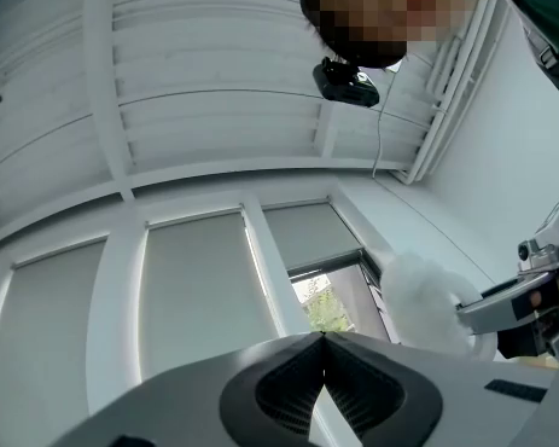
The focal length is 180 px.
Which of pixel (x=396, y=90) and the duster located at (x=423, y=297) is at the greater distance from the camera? pixel (x=396, y=90)
